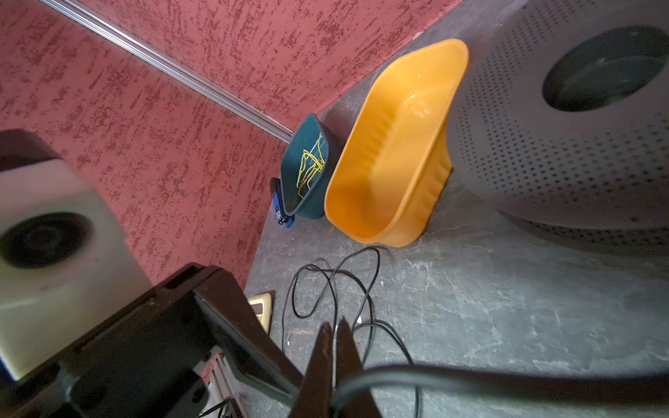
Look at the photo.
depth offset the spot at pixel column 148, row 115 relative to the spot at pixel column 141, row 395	57.0 centimeters.
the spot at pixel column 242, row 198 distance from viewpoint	81.1 centimeters.
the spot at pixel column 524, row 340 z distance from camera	18.6 centimeters.
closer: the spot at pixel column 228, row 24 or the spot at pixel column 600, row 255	The spot at pixel column 600, row 255.
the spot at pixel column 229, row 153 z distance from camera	79.8 centimeters.
